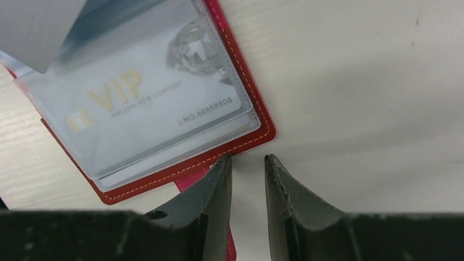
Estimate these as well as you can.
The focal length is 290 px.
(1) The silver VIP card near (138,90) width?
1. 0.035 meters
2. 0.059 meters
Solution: 2.
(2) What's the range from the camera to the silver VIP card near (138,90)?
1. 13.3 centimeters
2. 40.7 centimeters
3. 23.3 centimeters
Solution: 1.
